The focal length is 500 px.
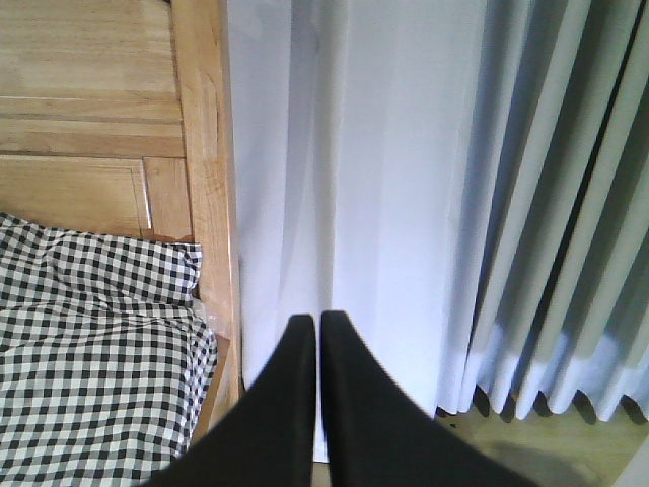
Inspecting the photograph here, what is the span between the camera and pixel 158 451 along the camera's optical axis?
1.908ft

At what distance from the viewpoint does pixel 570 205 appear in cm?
98.4

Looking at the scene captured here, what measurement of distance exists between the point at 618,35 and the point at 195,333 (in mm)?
843

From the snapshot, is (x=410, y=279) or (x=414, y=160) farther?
(x=410, y=279)

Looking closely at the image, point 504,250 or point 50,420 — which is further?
point 504,250

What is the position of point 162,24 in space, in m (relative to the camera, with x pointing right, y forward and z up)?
(-0.201, 0.680, 0.266)

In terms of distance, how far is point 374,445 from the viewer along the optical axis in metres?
0.07

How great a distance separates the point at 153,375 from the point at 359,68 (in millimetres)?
528

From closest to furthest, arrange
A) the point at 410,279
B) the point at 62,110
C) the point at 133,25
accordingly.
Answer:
the point at 133,25
the point at 62,110
the point at 410,279

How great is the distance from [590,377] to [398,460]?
1.44m

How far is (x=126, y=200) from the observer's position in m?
0.80

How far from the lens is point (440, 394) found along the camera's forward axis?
122.3cm

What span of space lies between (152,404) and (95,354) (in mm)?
103

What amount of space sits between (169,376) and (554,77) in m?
0.78

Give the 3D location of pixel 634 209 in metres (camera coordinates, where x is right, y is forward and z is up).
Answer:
(0.631, 0.995, 0.026)

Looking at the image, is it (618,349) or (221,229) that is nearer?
(221,229)

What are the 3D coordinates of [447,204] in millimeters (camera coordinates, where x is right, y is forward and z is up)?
(236, 880, 32)

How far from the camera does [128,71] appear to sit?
0.71 metres

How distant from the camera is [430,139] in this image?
0.84 metres

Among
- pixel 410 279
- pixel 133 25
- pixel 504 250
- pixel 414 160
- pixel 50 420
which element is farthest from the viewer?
pixel 504 250

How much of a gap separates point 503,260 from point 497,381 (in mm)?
365

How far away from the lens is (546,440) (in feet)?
4.06

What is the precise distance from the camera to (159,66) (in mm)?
703
